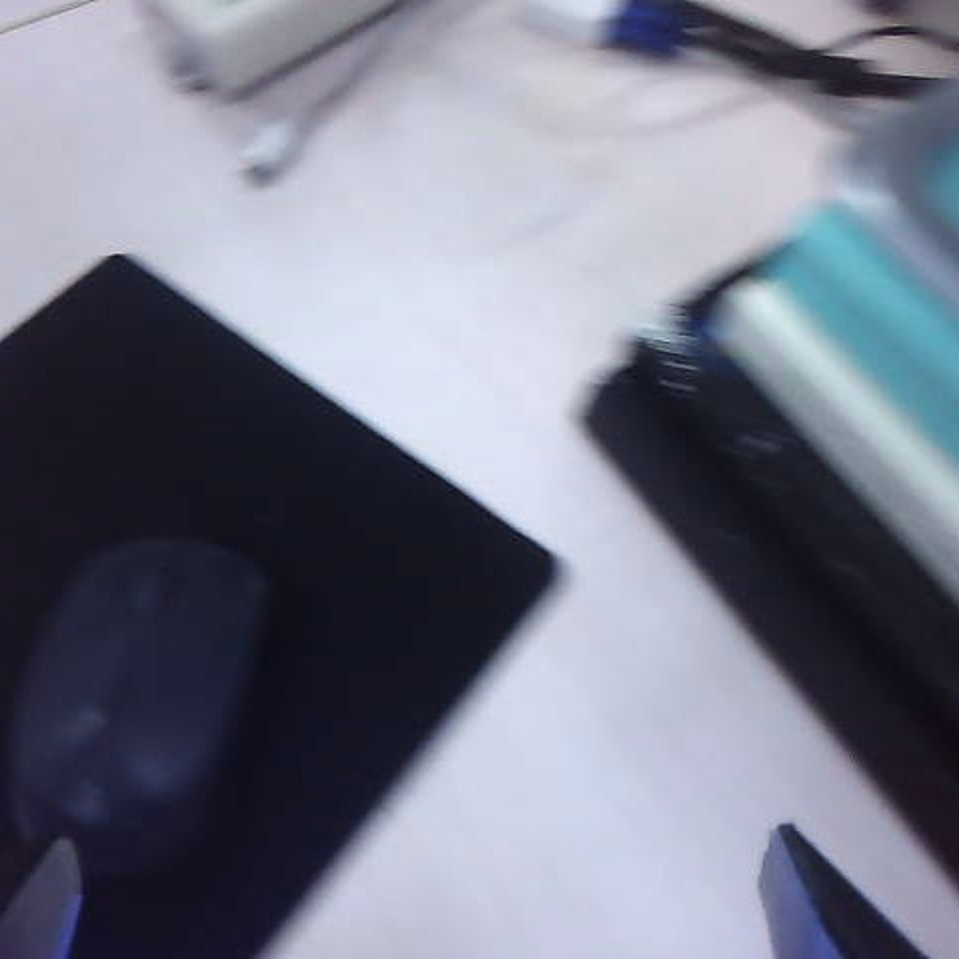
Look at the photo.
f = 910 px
I need the approach-axis distance from the fingertips to the black mouse. (Unit: m) Round it. 0.12
Left/right offset of the black mouse with respect to the end effector (m)? Round it. left 0.09
